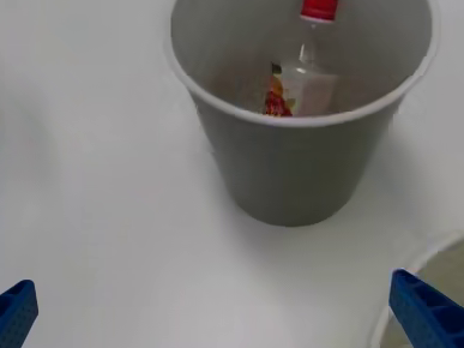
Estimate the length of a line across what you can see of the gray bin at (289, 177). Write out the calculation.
Physical span ≈ 19.2 cm
Edge pixels: (175, 1), (387, 126)
Span in the image = √((387 - 175)² + (126 - 1)²) = 246 px
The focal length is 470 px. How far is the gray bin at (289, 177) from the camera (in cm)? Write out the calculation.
Distance from the camera = focal length · physical span / span in the image = 470 · 19.2 / 246 = 36.7 cm
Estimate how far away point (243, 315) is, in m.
0.468
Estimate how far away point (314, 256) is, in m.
0.492
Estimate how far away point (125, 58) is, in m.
0.667
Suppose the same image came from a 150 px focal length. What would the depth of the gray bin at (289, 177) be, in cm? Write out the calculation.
Distance from the camera = focal length · physical span / span in the image = 150 · 19.2 / 246 = 11.7 cm
